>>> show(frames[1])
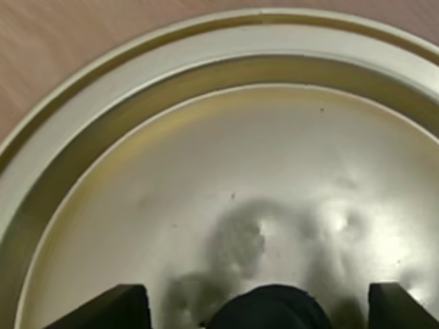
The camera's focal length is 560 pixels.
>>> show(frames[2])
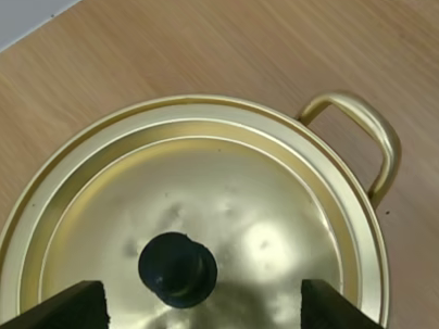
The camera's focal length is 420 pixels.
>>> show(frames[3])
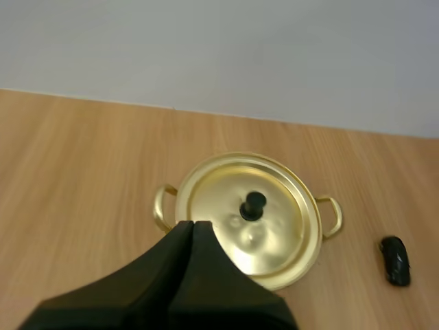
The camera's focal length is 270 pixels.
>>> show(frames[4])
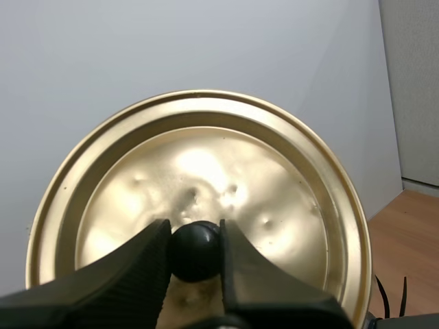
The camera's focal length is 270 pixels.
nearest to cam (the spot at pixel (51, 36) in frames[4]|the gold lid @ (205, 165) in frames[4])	the gold lid @ (205, 165) in frames[4]
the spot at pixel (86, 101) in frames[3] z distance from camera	17.8 in
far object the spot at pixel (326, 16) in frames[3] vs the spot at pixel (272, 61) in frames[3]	the spot at pixel (272, 61) in frames[3]
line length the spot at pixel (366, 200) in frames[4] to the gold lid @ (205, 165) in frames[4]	28.3 in
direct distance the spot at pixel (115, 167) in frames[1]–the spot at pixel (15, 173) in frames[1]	1.0 in
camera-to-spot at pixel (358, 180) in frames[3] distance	18.0 in
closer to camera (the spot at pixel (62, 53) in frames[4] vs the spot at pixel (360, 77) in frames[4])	the spot at pixel (62, 53) in frames[4]
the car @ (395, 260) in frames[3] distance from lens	14.2 in
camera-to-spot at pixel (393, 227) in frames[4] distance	27.8 in
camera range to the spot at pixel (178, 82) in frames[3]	17.4 in
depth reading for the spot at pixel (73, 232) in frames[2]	7.8 in
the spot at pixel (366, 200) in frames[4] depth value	29.0 in
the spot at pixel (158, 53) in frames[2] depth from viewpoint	12.3 in
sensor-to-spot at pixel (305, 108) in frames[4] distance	22.0 in
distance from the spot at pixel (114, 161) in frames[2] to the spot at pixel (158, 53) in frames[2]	5.2 in
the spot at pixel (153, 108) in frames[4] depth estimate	5.9 in
